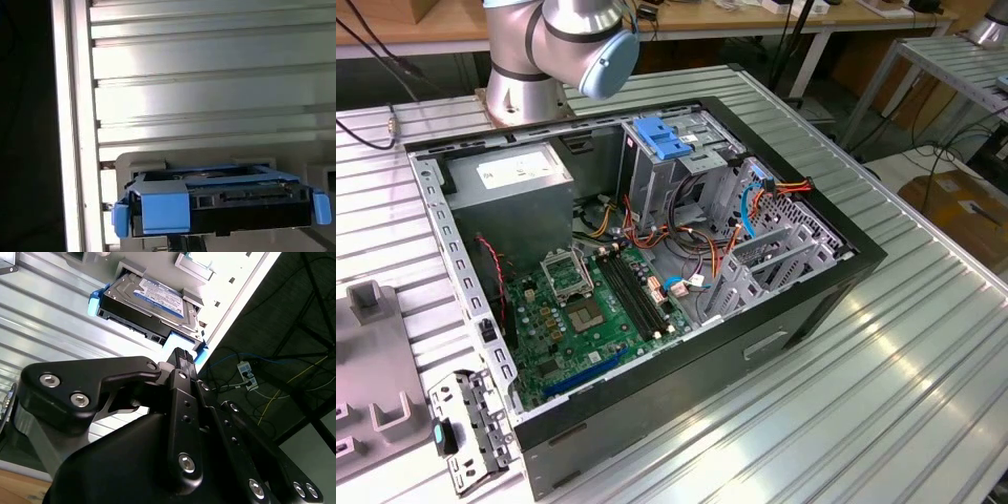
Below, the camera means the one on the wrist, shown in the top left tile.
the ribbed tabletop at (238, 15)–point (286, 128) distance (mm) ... 119
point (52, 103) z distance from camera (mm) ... 1193
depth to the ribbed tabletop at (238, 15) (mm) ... 368
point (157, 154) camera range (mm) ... 365
